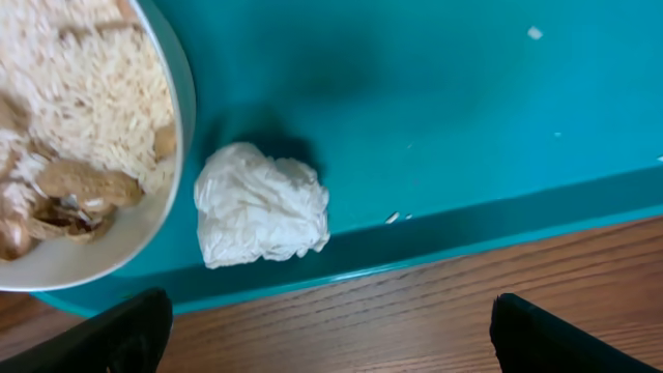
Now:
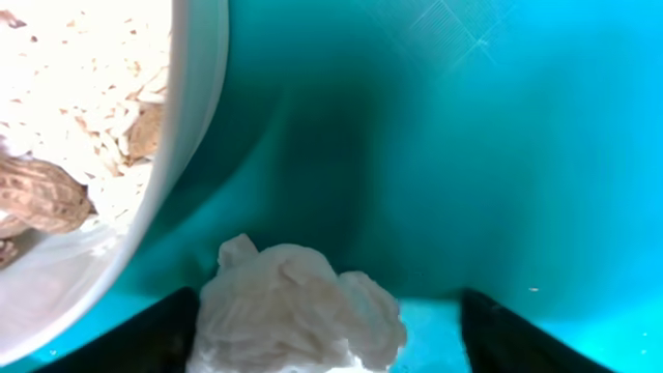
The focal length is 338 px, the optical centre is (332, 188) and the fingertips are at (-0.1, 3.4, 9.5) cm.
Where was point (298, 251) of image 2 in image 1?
[240, 145]
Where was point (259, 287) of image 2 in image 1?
[219, 170]
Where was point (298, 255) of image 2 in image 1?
[240, 147]
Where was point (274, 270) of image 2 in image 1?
[226, 159]
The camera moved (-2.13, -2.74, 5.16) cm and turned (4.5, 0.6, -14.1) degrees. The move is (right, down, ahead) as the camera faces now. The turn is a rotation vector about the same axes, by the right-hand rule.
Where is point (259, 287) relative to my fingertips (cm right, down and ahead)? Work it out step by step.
Same point in image 1: (219, 170)
Lens distortion: small
Without the rotation = (219, 170) rotated by (-4.5, -0.6, 14.1) degrees = (220, 169)
Shift in y = 169 - 287 = -118 px
Pixels from centre = 169 - 188 = -19 px
Depth = (focal length * move down - pixels from centre * move ahead) / shift = (338 * (-2.74) - (-19) * 5.16) / (-118) = (-926.12 - (-98.04)) / (-118) = -828.08 / (-118) = 7.0 cm
Right of the camera = (x - centre x) * depth / focal length = (259 - 332) * 7.0 / 338 = -1.5 cm
Down from the camera = (y - centre y) * depth / focal length = (287 - 188) * 7.0 / 338 = 2.1 cm
Offset = (right, down, depth) - fingertips = (-1.5, 2.1, 7.0) - (-0.1, 3.4, 9.5) = (-1.4, -1.3, -2.5) cm
Between the fingers? no
